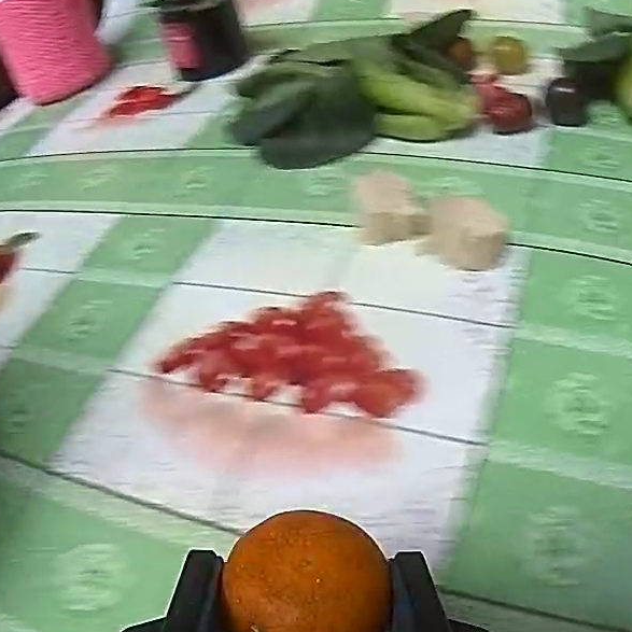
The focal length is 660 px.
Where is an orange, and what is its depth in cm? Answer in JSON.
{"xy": [304, 579], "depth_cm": 10.4}
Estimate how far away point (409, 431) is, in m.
0.198
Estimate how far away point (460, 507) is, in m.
0.179
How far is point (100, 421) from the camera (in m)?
0.227
